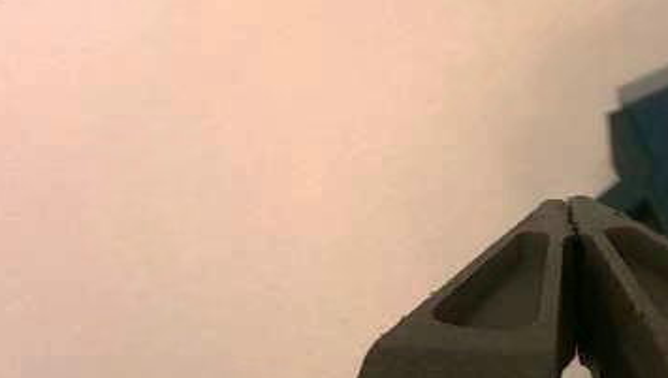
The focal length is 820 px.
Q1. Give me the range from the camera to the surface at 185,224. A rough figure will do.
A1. 22 inches

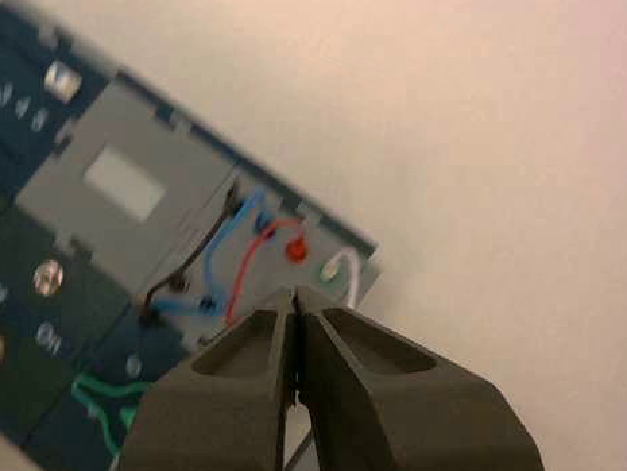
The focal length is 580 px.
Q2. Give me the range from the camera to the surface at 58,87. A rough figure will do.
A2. 14 inches

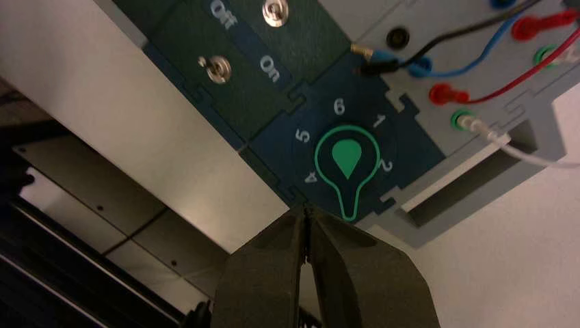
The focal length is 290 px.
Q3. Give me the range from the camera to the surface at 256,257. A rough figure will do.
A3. 3 inches

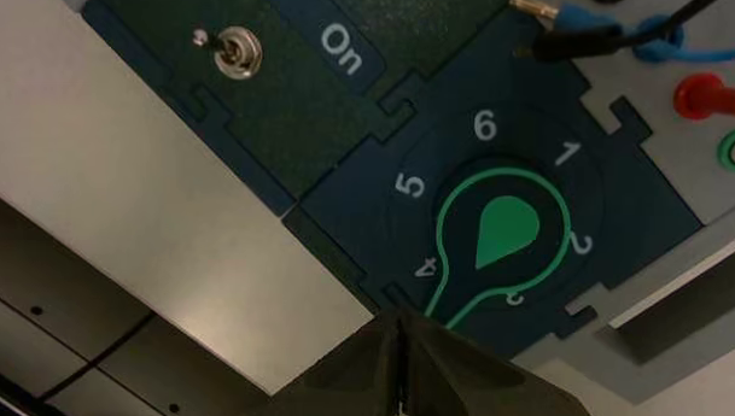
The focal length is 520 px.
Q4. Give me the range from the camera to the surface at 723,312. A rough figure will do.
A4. 7 inches

